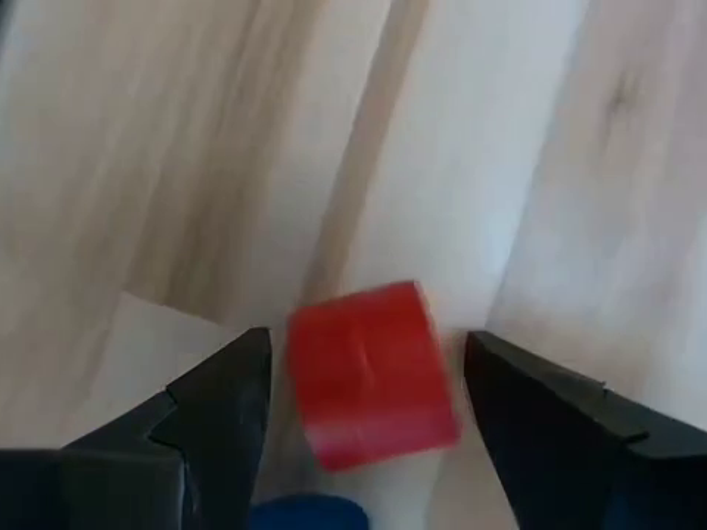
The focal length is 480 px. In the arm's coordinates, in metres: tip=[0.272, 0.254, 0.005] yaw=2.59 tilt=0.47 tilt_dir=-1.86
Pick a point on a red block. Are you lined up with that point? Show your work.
Red block: at (373, 373)
Where the gripper would land: (371, 349)
Gap right in the picture ≈ 0.000 m
Gap up in the picture ≈ -0.004 m
Picture right, in the arm's axes = (cos(yaw), sin(yaw)) = (cos(2.59), sin(2.59)) = (-0.852, 0.524)
Picture up, in the arm's axes = (-sin(yaw), cos(yaw)) = (-0.524, -0.852)
Move = gap right * picture right + gap up * picture up = 0.000 * (-0.852, 0.524) + (-0.004) * (-0.524, -0.852) = (0.002, 0.003) m
Goal = tip + move = (0.272, 0.254) + (0.002, 0.003) = (0.274, 0.257) m
Length of the move = sqrt(0.002^2 + 0.003^2) = 0.004 m
Lined up (within 0.02 m)? 0.004 < 0.02, so yes
